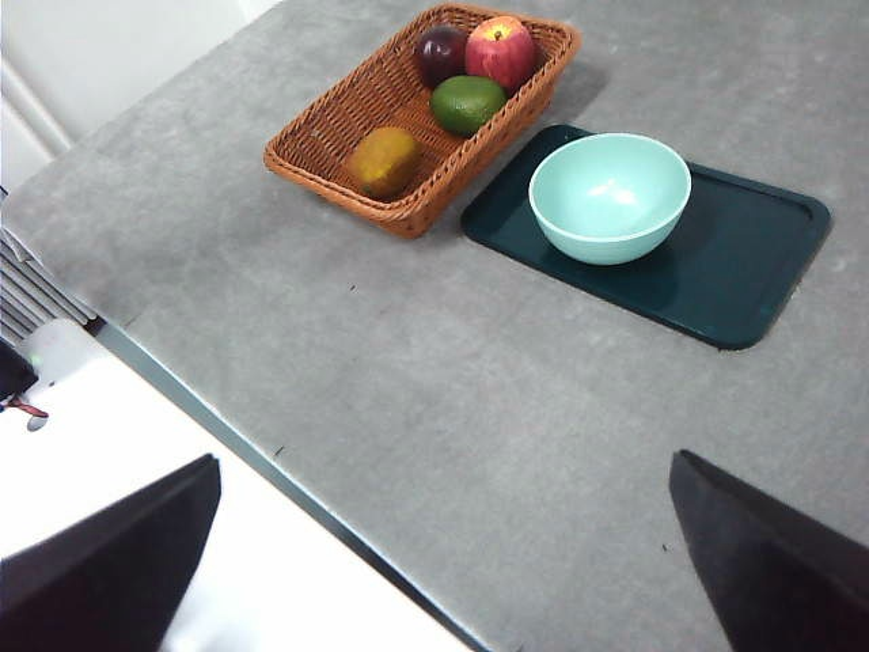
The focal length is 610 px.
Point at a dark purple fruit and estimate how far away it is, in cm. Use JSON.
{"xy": [441, 56], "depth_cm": 61.1}
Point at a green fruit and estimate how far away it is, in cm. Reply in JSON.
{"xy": [467, 101], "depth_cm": 56.8}
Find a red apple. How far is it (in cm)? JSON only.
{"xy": [501, 52], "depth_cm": 57.9}
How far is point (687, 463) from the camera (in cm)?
11.5
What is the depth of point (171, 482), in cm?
10.7
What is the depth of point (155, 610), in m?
0.101
